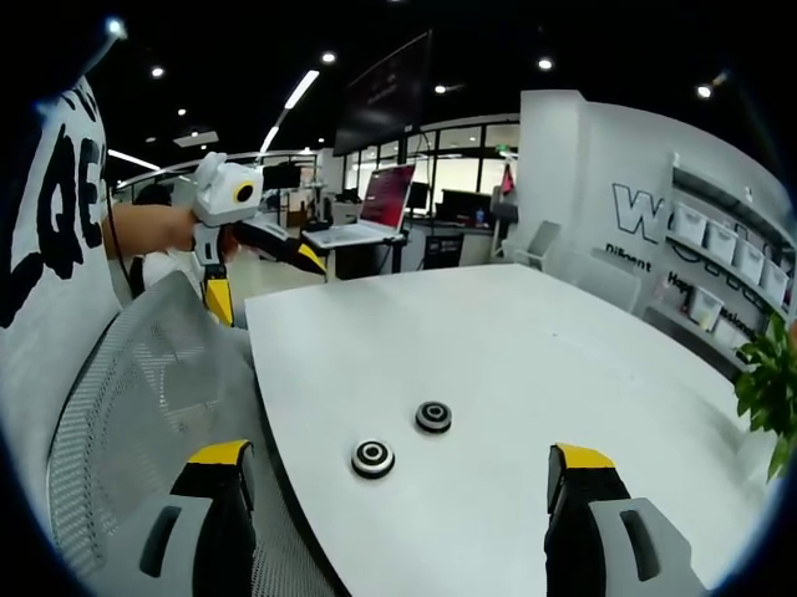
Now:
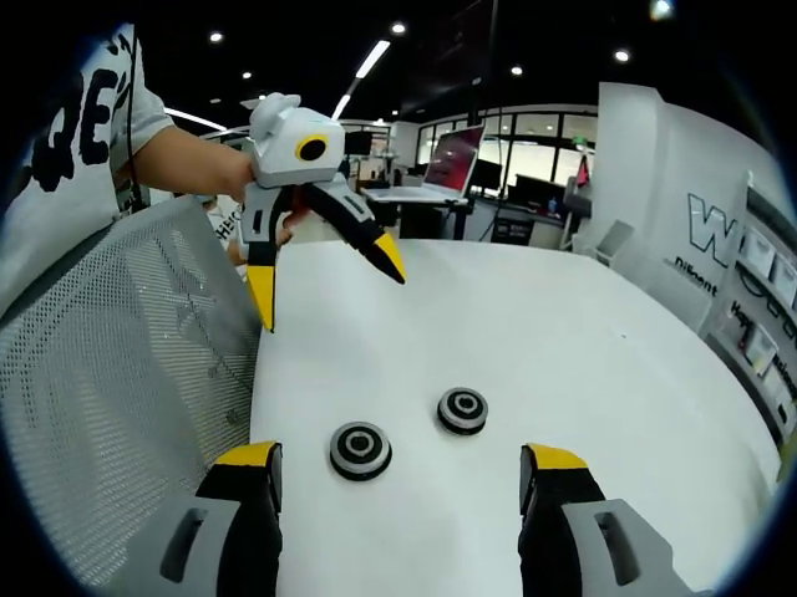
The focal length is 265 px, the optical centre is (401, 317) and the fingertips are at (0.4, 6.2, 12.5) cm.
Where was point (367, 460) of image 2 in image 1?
[379, 462]
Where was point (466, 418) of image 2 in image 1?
[437, 421]
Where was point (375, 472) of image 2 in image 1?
[385, 470]
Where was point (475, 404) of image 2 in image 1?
[441, 411]
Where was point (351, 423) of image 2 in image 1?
[363, 439]
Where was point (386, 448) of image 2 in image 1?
[390, 452]
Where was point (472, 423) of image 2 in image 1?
[442, 424]
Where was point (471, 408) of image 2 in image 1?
[439, 414]
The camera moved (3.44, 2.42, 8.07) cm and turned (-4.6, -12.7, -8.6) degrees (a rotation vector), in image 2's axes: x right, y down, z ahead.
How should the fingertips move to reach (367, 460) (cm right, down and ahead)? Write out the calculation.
Match in image 1: (379, 462)
Lens distortion: large, but it has little effect on this depth
Without the rotation = (379, 462) rotated by (4.6, 12.7, 8.6) degrees = (418, 435)
Disparity in x = 418 - 367 = 51 px
Pixels from centre = 418 - 401 = 17 px
Depth = (focal length * move right - pixels from centre * move ahead) / disparity = (265 * 3.44 - 17 * 8.07) / 51 = (911.6 - 137.19) / 51 = 774.41 / 51 = 15.2 cm
Right of the camera: about -2.2 cm
Down from the camera: about 9.2 cm
Offset = (right, down, depth) - fingertips = (-2.2, 9.2, 15.2) - (0.4, 6.2, 12.5) = (-2.6, 3.0, 2.7) cm
If I closed now, would that point be between the fingertips? no
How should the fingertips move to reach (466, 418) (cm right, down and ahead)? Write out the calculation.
Match in image 1: (437, 421)
Lens distortion: too large to triangulate
Depth: about 19.6 cm
Right of the camera: about 5.2 cm
Down from the camera: about 8.1 cm
Offset = (right, down, depth) - fingertips = (5.2, 8.1, 19.6) - (0.4, 6.2, 12.5) = (4.8, 1.9, 7.1) cm
If I closed now, would that point be between the fingertips? no
